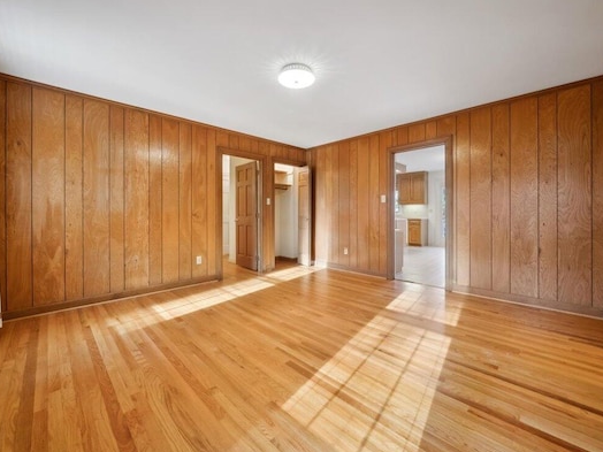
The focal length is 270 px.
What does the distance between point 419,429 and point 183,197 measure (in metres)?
3.79

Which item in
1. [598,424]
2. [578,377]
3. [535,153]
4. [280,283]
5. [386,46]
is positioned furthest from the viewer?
[280,283]

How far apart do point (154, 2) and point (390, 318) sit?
3273mm

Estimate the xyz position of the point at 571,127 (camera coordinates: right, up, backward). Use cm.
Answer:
(292, 107, -287)

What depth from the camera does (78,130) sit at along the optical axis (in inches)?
122

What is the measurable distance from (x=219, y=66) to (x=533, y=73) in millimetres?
3086

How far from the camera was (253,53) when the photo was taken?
230 cm

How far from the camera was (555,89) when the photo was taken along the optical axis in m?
2.92

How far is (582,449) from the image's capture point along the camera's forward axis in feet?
4.02

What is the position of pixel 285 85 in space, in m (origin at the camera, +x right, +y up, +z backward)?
(-0.16, 1.45, -2.75)

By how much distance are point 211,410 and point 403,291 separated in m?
2.96

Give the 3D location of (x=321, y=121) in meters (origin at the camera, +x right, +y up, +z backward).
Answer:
(0.31, 1.59, -4.04)

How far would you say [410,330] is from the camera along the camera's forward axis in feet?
8.17

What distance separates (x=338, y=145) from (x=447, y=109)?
2.00 m

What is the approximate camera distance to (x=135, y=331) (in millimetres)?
2486

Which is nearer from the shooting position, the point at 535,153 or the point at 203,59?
the point at 203,59

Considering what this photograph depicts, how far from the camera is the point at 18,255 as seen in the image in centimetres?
279

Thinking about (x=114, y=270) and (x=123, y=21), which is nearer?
(x=123, y=21)

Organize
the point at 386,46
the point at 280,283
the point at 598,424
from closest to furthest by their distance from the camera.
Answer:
the point at 598,424, the point at 386,46, the point at 280,283

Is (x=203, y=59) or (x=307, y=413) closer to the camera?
(x=307, y=413)

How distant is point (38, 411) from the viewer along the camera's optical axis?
4.85 ft

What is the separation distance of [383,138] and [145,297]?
429 centimetres

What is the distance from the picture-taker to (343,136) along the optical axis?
190 inches
